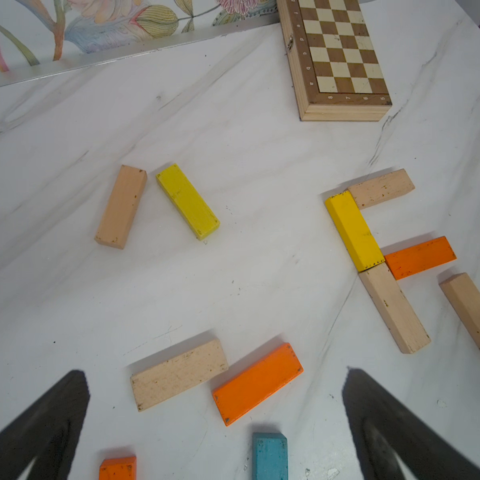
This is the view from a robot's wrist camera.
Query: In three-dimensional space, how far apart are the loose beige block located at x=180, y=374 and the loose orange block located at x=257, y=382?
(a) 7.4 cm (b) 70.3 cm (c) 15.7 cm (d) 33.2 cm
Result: (a)
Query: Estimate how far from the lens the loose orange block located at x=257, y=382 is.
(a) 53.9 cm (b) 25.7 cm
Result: (b)
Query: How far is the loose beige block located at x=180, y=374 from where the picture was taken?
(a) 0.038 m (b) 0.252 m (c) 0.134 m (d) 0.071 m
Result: (b)
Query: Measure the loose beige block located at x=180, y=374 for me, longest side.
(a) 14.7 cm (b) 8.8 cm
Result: (b)
